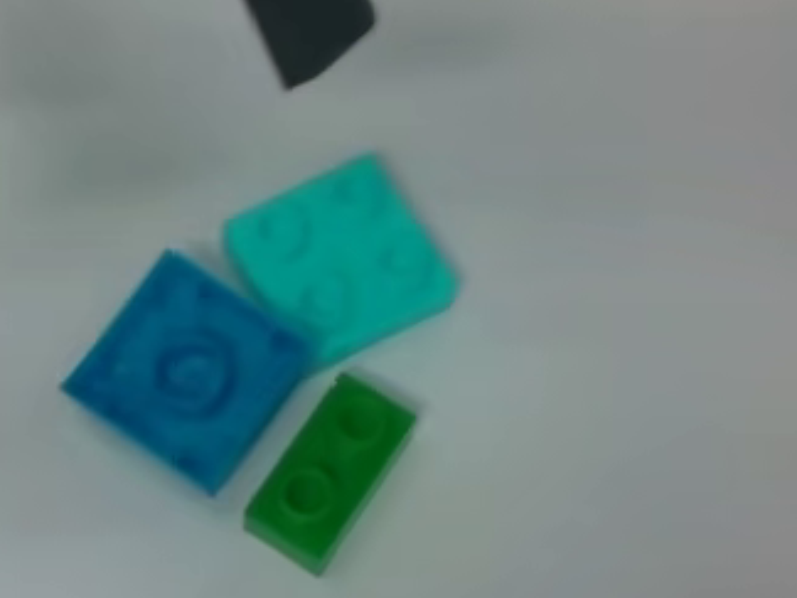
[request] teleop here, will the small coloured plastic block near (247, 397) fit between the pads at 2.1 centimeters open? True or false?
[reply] False
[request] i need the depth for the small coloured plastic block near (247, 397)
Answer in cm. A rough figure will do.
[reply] It's about 25 centimeters away.
